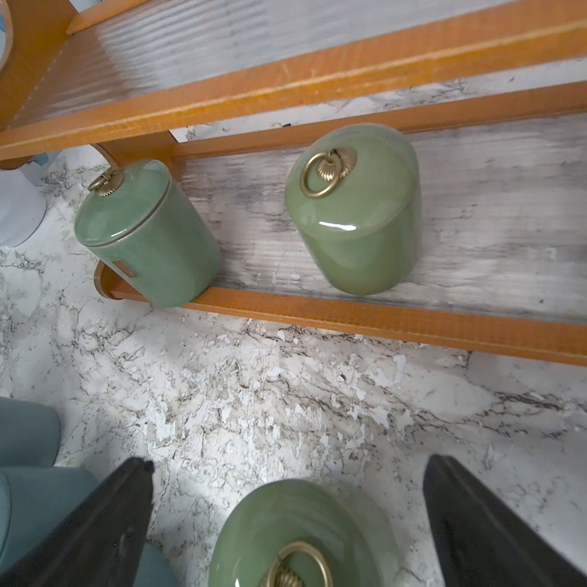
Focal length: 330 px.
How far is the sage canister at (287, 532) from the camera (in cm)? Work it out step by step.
True span: about 5.6 cm
Endpoints: (220, 532), (362, 532)
Apparent span = 362 - 220 = 142 px
Distance = focal length * true span / apparent span = 330 * 5.6 / 142 = 13.0 cm
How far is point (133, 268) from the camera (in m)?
0.237
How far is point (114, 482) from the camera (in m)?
0.081
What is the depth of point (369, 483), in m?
0.199
